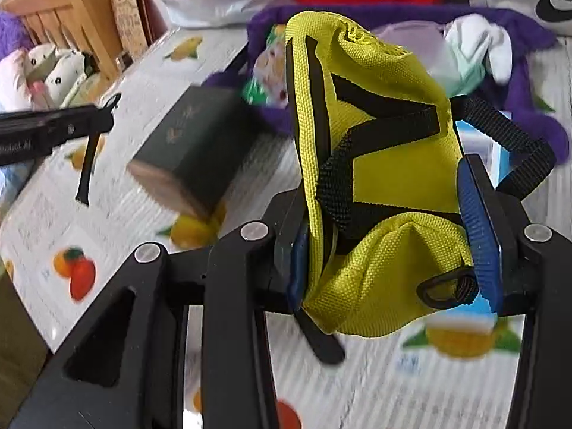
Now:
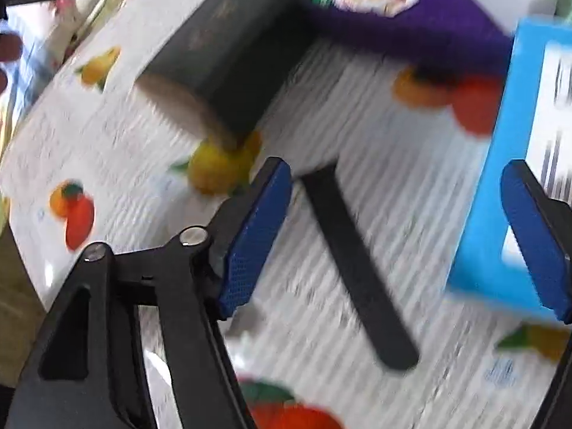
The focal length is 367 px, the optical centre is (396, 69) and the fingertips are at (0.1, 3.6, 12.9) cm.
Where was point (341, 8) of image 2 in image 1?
[279, 106]
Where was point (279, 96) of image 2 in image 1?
[237, 176]
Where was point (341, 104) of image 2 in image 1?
[283, 179]
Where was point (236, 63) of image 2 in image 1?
[203, 153]
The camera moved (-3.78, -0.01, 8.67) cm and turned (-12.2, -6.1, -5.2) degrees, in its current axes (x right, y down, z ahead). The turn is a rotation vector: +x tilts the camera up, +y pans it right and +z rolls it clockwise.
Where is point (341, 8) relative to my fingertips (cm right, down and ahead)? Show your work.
In image 1: (279, 106)
Lens distortion: too large to triangulate
Depth by eye ≈ 26.5 cm
Right of the camera ≈ -4.1 cm
Down from the camera ≈ -4.5 cm
From the fingertips = (right, down, depth) - fingertips = (-4.1, -4.5, 26.5) - (0.1, 3.6, 12.9) = (-4.2, -8.1, 13.6) cm
Is that point where the fingertips would close? no
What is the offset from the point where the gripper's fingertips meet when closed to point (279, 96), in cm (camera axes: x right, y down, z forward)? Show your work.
In image 1: (237, 176)
Lens distortion: too large to triangulate
Depth by eye ≈ 26.6 cm
Right of the camera ≈ -8.8 cm
Down from the camera ≈ 2.1 cm
From the fingertips = (right, down, depth) - fingertips = (-8.8, 2.1, 26.6) - (0.1, 3.6, 12.9) = (-8.9, -1.5, 13.7) cm
Is that point where the fingertips would close? no
